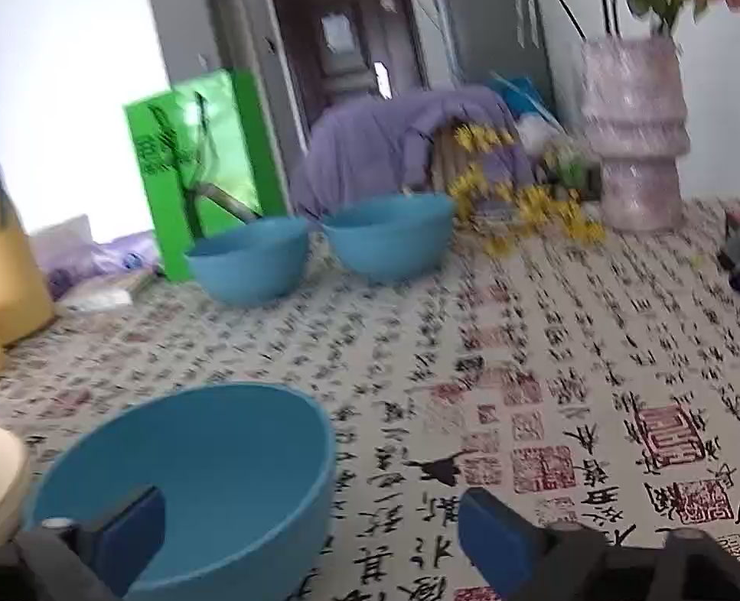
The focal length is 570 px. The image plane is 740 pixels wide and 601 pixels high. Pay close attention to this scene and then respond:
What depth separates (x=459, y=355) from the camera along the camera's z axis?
0.438 metres

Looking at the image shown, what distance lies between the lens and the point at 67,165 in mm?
2984

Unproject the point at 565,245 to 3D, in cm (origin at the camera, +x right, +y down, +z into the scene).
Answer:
(23.0, -6.7, 64.0)

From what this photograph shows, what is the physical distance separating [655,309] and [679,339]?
0.060 m

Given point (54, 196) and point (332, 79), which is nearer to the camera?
point (54, 196)

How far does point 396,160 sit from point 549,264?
825mm

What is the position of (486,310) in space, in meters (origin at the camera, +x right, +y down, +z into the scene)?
(0.106, 0.008, 0.512)

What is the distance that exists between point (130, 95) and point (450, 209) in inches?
110.56

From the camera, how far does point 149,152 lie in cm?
73.5

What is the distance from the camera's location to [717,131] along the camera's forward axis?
1.043 metres

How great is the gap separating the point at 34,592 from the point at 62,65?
348.4 cm

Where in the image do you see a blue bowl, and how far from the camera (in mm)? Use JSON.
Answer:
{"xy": [198, 483], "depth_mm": 295}

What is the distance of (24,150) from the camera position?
2.969m

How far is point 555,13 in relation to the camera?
2.475 m

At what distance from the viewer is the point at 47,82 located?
279.5cm

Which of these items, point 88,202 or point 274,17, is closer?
point 88,202

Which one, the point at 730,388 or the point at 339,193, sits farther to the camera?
the point at 339,193

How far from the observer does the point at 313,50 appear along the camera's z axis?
186.60 inches
